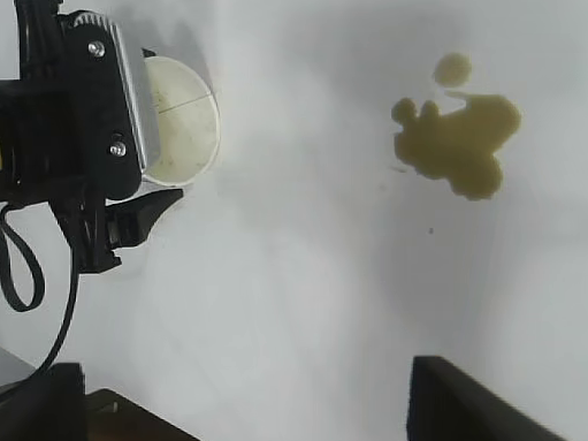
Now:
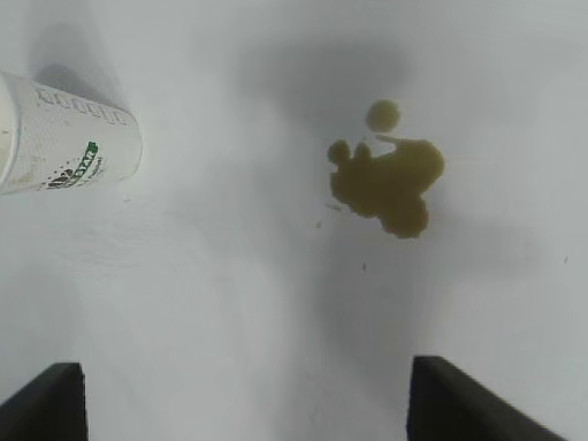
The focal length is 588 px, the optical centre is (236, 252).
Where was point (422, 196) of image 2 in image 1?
[495, 155]
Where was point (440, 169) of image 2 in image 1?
[515, 126]
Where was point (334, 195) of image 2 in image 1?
[398, 156]
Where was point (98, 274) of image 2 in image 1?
[158, 244]
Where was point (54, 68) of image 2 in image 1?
hidden
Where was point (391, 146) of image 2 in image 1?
[462, 102]
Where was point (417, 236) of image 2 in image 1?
[489, 197]
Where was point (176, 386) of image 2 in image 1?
[237, 353]
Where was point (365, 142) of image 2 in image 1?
[432, 99]
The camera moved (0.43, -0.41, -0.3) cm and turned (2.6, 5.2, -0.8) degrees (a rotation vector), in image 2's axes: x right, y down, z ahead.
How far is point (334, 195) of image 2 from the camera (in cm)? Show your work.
In image 1: (398, 156)
Lens distortion: small
With the camera's turn undone = (398, 156) rotated by (-2.6, -5.2, 0.8) degrees = (342, 187)
Shift in x = 342 - 334 = 8 px, too small to triangulate
Estimated depth ≈ 34.7 cm
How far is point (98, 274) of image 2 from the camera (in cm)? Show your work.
In image 1: (158, 244)
Lens distortion: small
With the camera's turn undone = (158, 244) rotated by (-2.6, -5.2, 0.8) degrees = (103, 269)
Shift in x = 103 - 98 = 5 px, too small to triangulate
Estimated depth ≈ 45.9 cm
